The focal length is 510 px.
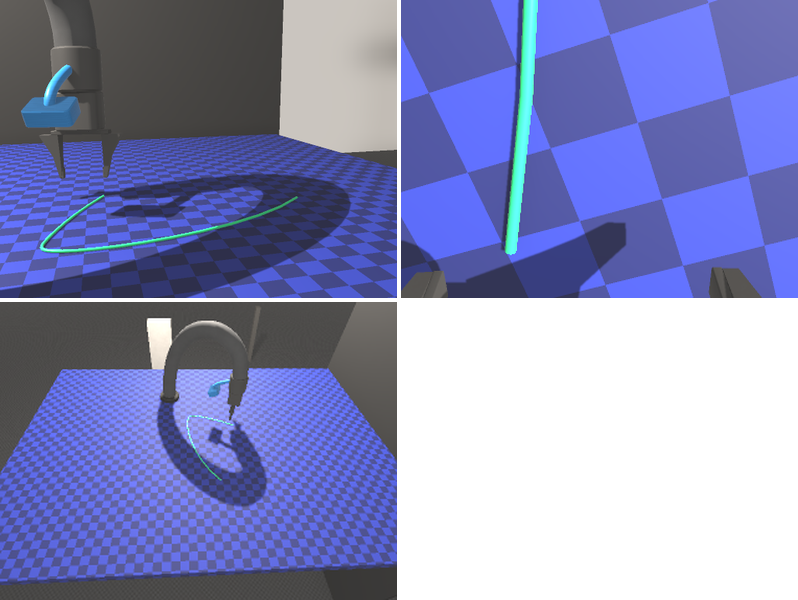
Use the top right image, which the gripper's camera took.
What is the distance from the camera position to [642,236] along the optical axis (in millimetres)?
154

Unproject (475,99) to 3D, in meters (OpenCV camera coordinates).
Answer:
(-0.033, -0.013, 0.136)

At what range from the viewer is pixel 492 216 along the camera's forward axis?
0.498 feet

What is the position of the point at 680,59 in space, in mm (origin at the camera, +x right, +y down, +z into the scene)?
(21, -23, 131)

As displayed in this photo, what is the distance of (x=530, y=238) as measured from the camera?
0.155m

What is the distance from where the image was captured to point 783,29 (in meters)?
0.127

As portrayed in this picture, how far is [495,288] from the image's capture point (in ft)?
0.536

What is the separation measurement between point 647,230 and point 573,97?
4.7 cm

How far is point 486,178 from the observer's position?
5.75 inches

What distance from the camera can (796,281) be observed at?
0.162m

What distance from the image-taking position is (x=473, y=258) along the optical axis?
15.8 cm

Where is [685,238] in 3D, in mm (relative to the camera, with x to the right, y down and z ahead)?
(26, 27, 155)

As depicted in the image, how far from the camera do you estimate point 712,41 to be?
0.128 metres
